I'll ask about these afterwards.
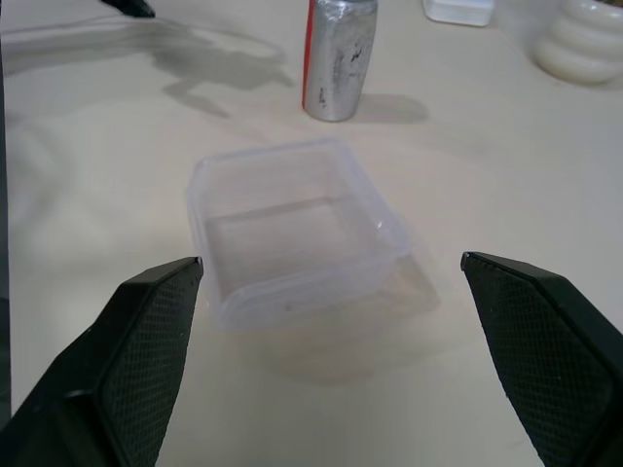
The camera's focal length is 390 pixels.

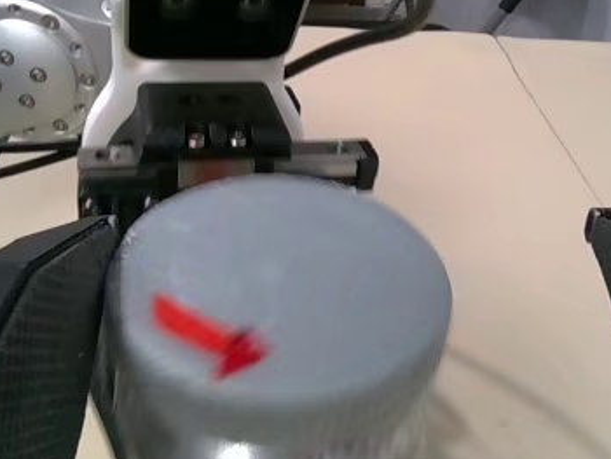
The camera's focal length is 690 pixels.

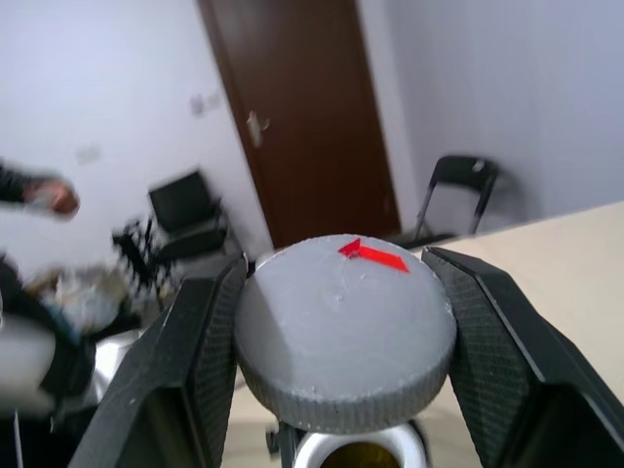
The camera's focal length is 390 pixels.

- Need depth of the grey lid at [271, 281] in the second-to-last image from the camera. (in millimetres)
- 92mm
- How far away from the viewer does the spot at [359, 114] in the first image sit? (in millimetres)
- 381mm
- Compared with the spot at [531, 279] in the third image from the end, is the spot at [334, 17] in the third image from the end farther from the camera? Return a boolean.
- true
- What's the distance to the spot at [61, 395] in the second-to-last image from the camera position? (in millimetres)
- 76mm
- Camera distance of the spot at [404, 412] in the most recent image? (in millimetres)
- 70mm
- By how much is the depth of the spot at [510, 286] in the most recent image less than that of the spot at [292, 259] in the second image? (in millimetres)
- 21mm
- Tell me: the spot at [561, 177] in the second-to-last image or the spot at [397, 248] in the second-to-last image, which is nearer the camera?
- the spot at [397, 248] in the second-to-last image
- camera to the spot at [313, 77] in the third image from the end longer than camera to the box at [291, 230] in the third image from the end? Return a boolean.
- true
